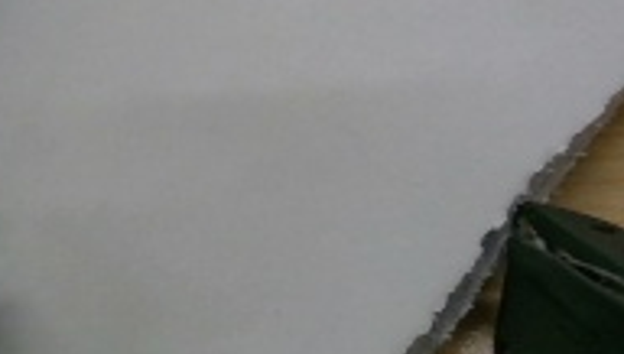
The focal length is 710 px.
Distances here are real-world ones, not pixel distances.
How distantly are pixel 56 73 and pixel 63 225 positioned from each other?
3.5 cm

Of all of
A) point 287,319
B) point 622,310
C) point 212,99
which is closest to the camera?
point 622,310

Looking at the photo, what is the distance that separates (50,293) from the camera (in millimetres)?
104

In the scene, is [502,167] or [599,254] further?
[502,167]

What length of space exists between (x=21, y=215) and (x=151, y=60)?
38 millimetres

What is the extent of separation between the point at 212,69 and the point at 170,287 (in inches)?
1.66

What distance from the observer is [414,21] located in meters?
0.127

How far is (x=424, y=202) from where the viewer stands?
0.353ft

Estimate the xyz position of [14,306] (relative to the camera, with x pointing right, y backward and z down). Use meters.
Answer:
(-0.045, -0.101, 0.020)

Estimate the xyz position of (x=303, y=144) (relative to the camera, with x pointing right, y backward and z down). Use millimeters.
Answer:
(-2, -115, -5)

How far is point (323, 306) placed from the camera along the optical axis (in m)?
0.100

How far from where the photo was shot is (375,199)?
0.109 metres

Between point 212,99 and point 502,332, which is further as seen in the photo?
point 212,99

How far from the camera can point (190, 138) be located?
0.118 m

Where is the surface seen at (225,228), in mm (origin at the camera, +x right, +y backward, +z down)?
(-14, -108, 8)

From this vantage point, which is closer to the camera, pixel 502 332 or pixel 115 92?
pixel 502 332

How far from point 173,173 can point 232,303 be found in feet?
0.085

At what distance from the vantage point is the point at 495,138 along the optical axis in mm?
112

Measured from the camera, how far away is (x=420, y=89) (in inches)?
4.67

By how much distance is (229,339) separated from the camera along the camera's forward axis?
0.099 m

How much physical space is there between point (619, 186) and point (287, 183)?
5.5 centimetres

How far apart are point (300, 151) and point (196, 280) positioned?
0.088 ft

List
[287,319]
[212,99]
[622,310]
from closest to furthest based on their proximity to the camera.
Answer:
[622,310]
[287,319]
[212,99]
